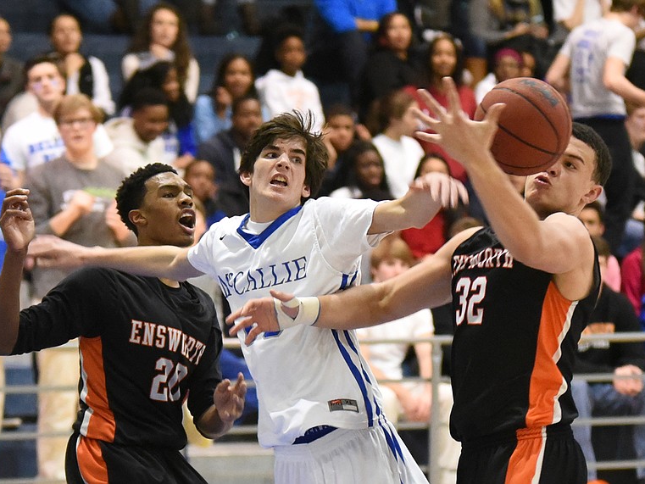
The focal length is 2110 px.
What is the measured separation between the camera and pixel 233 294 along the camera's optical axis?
343 inches

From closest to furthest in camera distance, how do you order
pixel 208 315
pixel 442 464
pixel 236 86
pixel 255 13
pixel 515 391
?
pixel 515 391 < pixel 208 315 < pixel 442 464 < pixel 236 86 < pixel 255 13

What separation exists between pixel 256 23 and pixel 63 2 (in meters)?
2.52

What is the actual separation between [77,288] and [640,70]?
465 inches

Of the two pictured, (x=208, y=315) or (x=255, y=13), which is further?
(x=255, y=13)

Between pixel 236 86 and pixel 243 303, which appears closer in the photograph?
pixel 243 303

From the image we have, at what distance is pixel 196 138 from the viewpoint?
18.2 m

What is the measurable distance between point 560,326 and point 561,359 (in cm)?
14

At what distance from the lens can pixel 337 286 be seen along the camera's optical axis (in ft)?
27.7

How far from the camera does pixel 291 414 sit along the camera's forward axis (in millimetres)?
8256

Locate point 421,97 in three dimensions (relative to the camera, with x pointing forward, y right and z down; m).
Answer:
(6.82, 0.32, -0.47)

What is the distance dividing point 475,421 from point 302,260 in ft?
3.41

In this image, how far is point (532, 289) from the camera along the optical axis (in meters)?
7.77

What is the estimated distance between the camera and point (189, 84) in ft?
60.8

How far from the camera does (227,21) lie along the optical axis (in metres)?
23.3

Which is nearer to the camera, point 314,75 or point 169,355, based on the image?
point 169,355

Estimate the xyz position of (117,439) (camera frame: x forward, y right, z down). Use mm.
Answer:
(8781, -852, 820)

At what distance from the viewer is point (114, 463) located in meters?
8.77

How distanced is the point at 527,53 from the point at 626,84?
4.09 metres

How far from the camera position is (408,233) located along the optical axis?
1610 centimetres

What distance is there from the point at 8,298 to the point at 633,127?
12.0 m

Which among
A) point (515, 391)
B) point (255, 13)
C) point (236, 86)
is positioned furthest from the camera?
point (255, 13)

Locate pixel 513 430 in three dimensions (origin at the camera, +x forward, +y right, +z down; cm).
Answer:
(774, 70, 69)
